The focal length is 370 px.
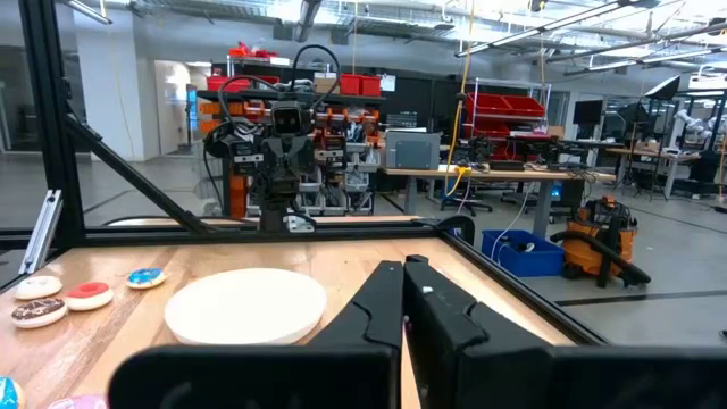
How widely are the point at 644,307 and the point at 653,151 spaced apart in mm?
3747

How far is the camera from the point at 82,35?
439.9 cm

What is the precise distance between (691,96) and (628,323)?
4.73m

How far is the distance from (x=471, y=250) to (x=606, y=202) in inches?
89.57

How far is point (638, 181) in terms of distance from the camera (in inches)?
208.08

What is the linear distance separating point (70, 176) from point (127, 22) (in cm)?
512.3

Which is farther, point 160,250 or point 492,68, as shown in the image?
point 492,68

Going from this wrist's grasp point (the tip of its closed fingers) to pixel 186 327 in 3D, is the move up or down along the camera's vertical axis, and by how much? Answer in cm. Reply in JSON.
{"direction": "down", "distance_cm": 11.9}

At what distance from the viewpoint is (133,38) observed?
4588 millimetres

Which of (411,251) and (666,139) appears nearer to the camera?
(411,251)

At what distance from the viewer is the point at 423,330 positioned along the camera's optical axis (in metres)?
0.08

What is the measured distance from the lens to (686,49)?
5088mm

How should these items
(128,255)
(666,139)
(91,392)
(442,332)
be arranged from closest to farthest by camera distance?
(442,332), (91,392), (128,255), (666,139)

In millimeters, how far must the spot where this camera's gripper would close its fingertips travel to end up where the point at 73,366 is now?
427

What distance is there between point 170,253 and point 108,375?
329 millimetres

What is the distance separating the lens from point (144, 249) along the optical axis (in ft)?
2.20

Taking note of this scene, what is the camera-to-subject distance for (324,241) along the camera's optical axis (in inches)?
30.11

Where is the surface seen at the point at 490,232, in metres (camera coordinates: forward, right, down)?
(2.881, 0.973, 0.206)

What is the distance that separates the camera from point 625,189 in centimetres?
545.2

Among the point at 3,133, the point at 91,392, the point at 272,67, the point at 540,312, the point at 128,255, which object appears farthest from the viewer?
the point at 3,133

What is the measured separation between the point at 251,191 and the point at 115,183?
158.62 inches

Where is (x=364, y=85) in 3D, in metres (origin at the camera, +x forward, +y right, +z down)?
(2.249, -0.014, -0.738)

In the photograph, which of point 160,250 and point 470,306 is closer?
point 470,306

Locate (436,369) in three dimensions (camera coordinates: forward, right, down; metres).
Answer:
(0.071, 0.014, 0.032)

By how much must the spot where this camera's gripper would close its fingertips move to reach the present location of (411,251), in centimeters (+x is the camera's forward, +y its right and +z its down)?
(62.2, 8.0, 7.2)

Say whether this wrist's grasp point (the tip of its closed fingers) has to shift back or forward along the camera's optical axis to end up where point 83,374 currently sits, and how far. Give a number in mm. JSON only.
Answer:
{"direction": "forward", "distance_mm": 248}

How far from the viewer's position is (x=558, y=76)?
526.3cm
